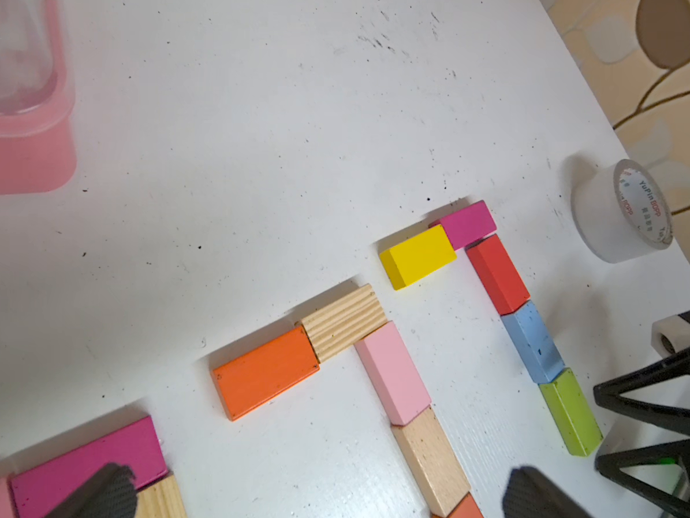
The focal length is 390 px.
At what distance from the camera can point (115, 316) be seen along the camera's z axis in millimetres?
209

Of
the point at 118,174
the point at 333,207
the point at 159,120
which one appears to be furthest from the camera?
the point at 333,207

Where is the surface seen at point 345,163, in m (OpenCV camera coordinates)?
(-0.001, -0.072, 0.315)

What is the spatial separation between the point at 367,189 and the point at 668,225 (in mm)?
341

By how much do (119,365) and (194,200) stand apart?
104 mm

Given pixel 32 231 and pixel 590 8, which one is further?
pixel 590 8

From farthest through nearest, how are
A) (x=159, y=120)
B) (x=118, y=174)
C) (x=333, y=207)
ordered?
(x=333, y=207) → (x=159, y=120) → (x=118, y=174)

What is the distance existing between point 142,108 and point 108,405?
0.576ft

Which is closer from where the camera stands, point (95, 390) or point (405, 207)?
point (95, 390)

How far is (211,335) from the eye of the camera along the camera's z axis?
230mm

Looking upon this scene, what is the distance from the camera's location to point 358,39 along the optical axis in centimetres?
36.5

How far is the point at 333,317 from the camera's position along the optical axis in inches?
10.03

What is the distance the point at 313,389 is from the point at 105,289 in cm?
13.7

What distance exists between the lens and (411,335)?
0.297 metres

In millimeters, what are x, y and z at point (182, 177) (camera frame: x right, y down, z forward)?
(-108, -50, 250)

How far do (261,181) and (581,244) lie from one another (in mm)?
348

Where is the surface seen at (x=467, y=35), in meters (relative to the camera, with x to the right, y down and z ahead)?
(0.136, -0.234, 0.447)

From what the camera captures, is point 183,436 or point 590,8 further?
point 590,8

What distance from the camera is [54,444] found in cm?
18.1

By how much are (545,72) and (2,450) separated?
1.979 feet

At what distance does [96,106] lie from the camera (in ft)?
0.780

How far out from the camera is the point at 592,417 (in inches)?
13.60

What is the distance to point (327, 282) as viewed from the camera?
0.908ft
